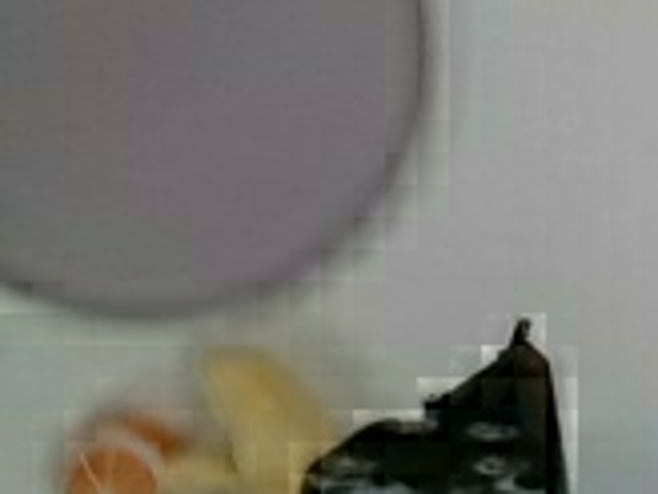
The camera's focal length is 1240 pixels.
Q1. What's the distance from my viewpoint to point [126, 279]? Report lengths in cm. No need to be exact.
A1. 57cm

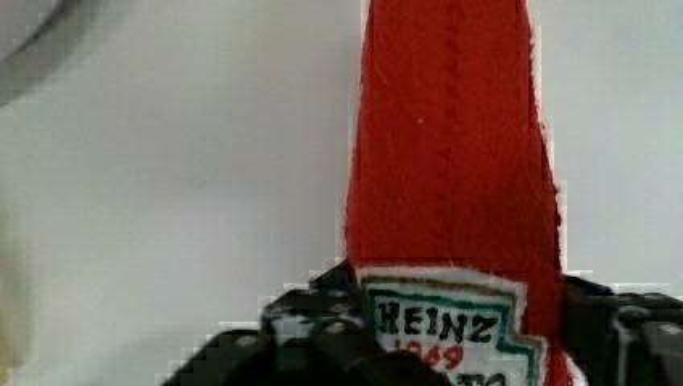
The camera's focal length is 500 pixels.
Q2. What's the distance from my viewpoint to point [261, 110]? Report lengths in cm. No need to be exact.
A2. 23cm

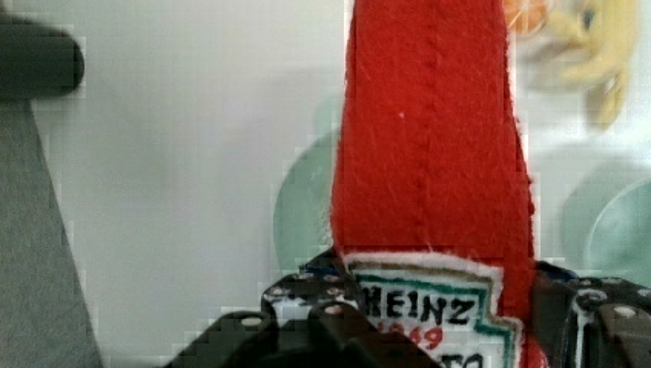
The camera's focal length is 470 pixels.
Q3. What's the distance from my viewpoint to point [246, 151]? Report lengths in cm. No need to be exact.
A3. 44cm

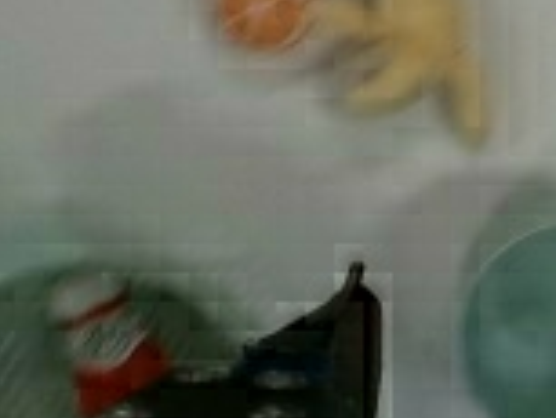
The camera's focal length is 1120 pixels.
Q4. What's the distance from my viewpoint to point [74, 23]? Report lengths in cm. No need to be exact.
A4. 59cm

